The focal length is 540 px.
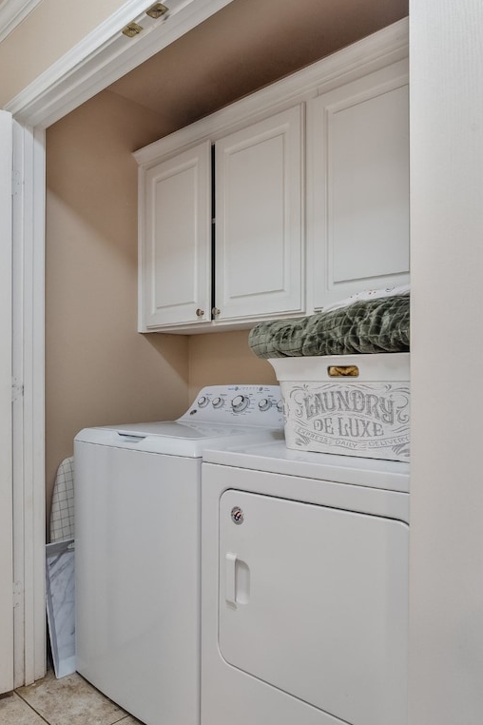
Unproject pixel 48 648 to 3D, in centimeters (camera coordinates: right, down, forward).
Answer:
(-77, 115, 210)

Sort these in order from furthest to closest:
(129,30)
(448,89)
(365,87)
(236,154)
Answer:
(236,154)
(365,87)
(129,30)
(448,89)

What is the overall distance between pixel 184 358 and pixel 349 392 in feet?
5.06

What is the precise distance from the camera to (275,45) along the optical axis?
205cm

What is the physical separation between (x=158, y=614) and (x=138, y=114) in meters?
2.19

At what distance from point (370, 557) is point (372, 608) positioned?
0.11m

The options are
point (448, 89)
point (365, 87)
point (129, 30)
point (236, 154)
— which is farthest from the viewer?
point (236, 154)

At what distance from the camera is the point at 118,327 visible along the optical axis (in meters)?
2.47

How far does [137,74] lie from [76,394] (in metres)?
1.38

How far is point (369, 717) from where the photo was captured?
3.78 feet

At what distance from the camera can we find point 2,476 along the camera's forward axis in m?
1.88

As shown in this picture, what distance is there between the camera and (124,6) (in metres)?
1.45

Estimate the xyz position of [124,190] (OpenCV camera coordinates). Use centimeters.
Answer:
(-55, -80, 250)

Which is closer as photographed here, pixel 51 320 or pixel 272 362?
pixel 272 362

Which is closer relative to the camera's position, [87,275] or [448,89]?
[448,89]

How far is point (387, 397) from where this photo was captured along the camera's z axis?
4.12ft

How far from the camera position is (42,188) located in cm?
205

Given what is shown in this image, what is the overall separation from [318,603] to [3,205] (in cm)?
166

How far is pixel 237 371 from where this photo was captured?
2519mm

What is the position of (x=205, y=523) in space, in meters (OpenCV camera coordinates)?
(-0.10, 0.46, 1.53)

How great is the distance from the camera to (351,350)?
1287 mm

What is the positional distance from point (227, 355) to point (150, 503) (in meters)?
1.04

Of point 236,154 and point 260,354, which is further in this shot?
point 236,154
